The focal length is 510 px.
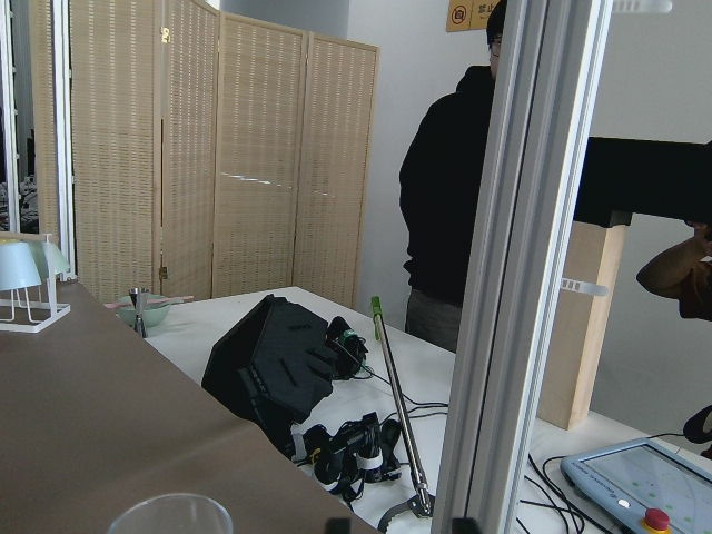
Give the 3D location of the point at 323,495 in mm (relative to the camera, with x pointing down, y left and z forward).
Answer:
(264, 39, 590)

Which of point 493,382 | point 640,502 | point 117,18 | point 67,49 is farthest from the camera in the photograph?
point 117,18

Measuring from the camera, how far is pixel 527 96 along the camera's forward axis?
1.148ft

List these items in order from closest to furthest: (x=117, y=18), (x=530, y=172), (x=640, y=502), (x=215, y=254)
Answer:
(x=530, y=172), (x=640, y=502), (x=117, y=18), (x=215, y=254)

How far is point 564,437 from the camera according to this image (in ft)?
3.147

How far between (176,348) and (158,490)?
64.6 cm

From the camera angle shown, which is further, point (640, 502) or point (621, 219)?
point (621, 219)

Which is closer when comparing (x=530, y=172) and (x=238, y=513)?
(x=530, y=172)

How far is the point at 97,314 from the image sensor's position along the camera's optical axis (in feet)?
3.539

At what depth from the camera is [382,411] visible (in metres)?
0.987

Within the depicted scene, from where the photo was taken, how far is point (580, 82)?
32.7 centimetres

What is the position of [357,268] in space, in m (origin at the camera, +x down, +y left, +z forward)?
(0.017, -0.001, 2.699)

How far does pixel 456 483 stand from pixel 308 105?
2.122 m

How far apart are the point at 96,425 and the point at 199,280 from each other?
1.482 m

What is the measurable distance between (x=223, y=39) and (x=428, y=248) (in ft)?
4.185

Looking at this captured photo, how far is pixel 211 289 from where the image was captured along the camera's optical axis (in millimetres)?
2244

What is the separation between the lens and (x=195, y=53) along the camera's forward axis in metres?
1.861

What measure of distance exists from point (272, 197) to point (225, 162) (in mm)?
267

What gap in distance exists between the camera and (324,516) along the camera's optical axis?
1.833 feet

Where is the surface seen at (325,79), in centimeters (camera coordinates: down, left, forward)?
(-84.5, 14.5, 233.9)

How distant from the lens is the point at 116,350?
915mm

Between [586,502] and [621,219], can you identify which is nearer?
[586,502]

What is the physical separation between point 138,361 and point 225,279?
1.394 m
